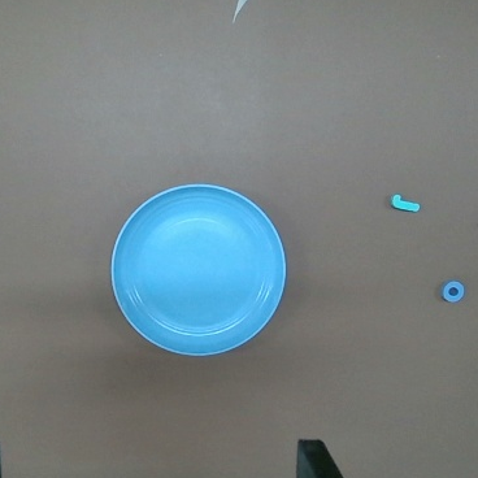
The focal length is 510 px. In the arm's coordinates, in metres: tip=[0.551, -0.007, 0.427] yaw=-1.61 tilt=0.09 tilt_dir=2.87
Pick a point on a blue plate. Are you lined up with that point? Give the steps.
Blue plate: at (199, 255)
Going straight down, the gripper lands at: (181, 247)
Offset right in the picture: about 0.020 m
Offset up in the picture: about -0.009 m
Picture right, in the arm's axes = (cos(yaw), sin(yaw)) = (cos(-1.61), sin(-1.61)) = (-0.039, -0.999)
Picture up, in the arm's axes = (-sin(yaw), cos(yaw)) = (0.999, -0.039)
Move = offset right * picture right + offset up * picture up = 0.020 * (-0.039, -0.999) + (-0.009) * (0.999, -0.039) = (-0.010, -0.020) m
Target = tip + move = (0.551, -0.007) + (-0.010, -0.020) = (0.541, -0.027) m
Length of the move = sqrt((-0.010)^2 + (-0.020)^2) = 0.022 m
Lined up (within 0.02 m)? 0.022 >= 0.02, so no
